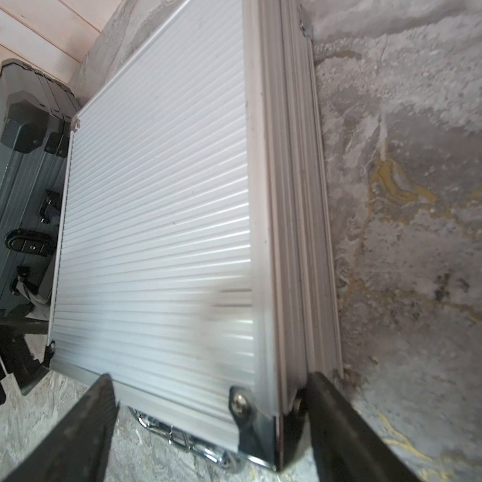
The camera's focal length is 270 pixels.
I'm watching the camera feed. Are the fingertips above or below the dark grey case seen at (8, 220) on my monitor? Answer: below
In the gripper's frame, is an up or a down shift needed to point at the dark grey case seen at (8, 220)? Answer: down
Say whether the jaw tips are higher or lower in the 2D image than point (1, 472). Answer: higher
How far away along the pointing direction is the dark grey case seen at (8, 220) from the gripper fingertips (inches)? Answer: 9.8 in
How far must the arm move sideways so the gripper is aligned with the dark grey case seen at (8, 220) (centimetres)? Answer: 25.7 cm left
